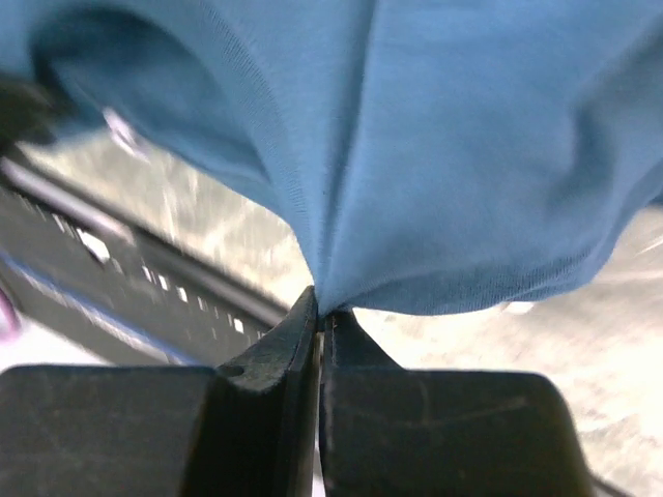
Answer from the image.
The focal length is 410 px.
### If I'm looking through this camera, how far away is pixel 469,86?
Approx. 5.0 inches.

### How far from the camera would you say pixel 288,76 is?
Approx. 5.2 inches.

### Tell which is farther away: pixel 79,452 or pixel 624,153.
Pixel 624,153.

### Does the camera see pixel 338,93 from a shorter distance than pixel 9,212? Answer yes or no.
Yes.

### Depth reading at pixel 117,181?
Approx. 8.3 inches.

### how far is it pixel 288,76 to pixel 624,153
Approx. 4.3 inches.

